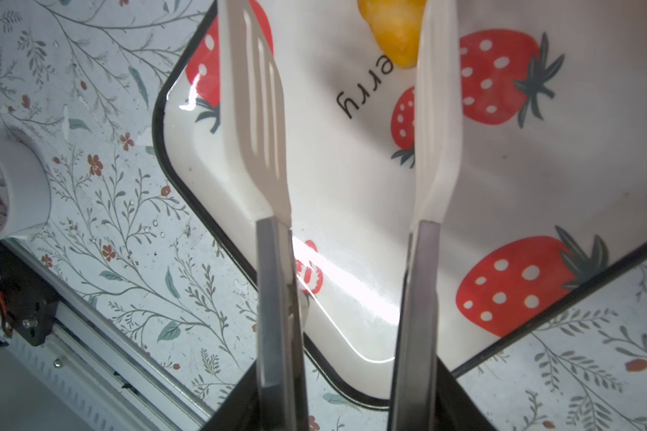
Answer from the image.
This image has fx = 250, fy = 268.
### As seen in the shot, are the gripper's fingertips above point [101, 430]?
yes

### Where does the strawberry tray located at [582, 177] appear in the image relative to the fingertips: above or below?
above

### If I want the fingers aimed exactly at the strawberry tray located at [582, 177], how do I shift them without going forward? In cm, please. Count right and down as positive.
(12.6, -4.5)

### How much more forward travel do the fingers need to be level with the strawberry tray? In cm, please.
6.6

